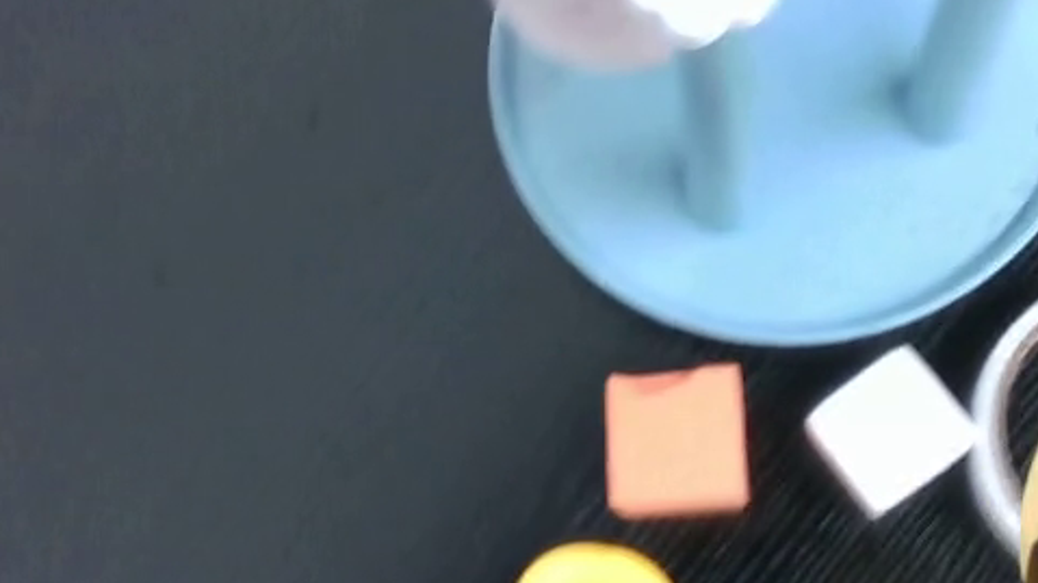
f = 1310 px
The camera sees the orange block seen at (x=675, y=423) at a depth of 14 in.
